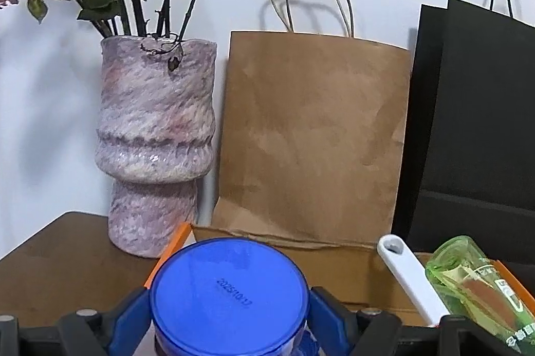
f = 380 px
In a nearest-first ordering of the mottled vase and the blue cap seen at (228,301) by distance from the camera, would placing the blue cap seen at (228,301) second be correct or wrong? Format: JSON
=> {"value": "wrong"}
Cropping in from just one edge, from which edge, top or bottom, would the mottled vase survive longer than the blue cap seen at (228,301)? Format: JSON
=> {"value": "bottom"}
